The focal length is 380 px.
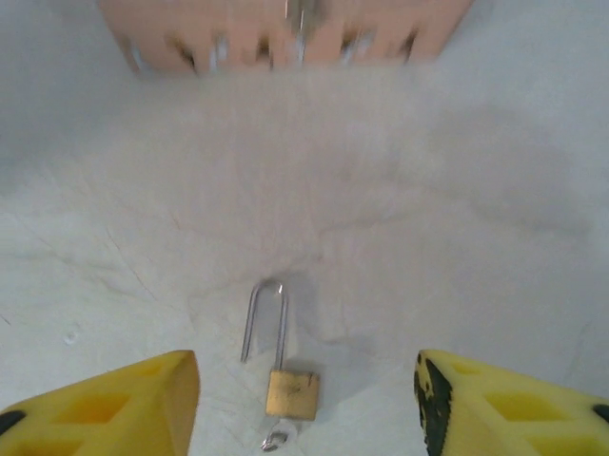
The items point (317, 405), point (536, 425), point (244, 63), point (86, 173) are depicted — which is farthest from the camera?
point (244, 63)

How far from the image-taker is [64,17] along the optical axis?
26.9 cm

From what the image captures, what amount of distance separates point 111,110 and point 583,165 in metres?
0.348

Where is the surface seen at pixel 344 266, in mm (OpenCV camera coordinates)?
(30, 25, 248)

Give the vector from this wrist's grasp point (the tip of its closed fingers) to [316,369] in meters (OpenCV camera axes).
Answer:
(0.009, 0.052, 0.139)

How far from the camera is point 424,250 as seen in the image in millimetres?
255

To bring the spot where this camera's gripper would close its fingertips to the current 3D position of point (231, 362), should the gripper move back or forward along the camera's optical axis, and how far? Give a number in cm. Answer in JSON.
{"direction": "forward", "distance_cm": 13.6}

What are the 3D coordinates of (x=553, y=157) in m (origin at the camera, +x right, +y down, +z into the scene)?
(0.191, -0.055, 0.280)

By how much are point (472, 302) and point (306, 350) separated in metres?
0.116

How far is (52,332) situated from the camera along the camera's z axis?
0.734 ft

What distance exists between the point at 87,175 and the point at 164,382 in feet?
0.709

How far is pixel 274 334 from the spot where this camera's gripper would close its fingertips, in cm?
14.6

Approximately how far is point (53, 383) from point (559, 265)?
0.337 metres

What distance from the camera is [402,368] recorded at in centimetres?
23.7

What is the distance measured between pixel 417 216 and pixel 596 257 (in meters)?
0.134

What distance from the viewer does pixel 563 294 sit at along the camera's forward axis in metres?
0.257

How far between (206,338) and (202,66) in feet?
0.617

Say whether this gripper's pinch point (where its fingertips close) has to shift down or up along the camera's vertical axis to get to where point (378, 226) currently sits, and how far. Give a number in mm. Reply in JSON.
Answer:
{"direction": "up", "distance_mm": 37}

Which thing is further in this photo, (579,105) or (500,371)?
(579,105)

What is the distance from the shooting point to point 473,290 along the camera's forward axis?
0.826 feet

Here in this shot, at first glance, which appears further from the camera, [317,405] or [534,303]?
[534,303]

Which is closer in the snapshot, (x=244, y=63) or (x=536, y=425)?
(x=536, y=425)

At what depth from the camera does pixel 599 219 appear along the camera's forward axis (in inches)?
10.69

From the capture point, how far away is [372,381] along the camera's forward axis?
0.233 metres

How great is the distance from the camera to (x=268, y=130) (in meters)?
0.264

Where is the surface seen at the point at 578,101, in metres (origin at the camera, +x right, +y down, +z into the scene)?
(0.220, -0.102, 0.293)

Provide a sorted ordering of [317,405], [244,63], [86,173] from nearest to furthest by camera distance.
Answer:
1. [317,405]
2. [86,173]
3. [244,63]
